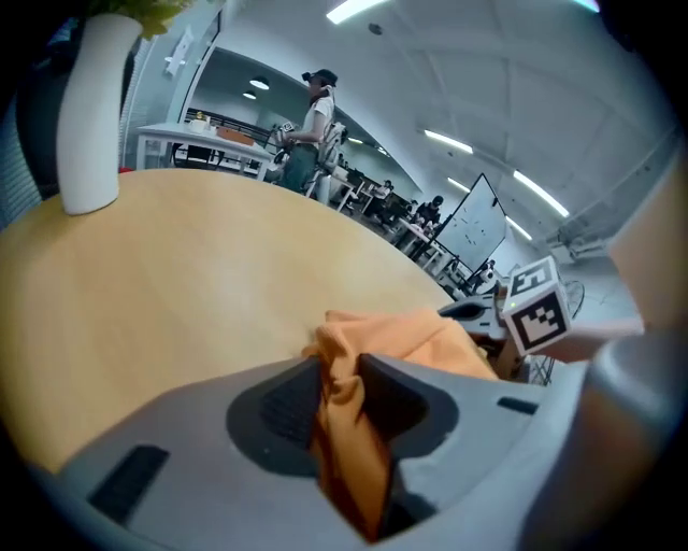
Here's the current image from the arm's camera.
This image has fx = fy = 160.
Who's closer to the camera, point [291, 322] or point [342, 301]? Tell me briefly.
I'd say point [291, 322].
Who's closer to the camera, point [227, 230] or point [298, 354]? Tell me briefly.
I'd say point [298, 354].
Who's closer to the camera, point [266, 212] or point [416, 285]? Tell me briefly.
I'd say point [266, 212].
From the viewpoint of this shot, is point [371, 301] under 570 mm away? Answer yes or no.
Yes
how far away is point [291, 322] from point [298, 354]
Tell me briefly.
It comes to 31 mm.
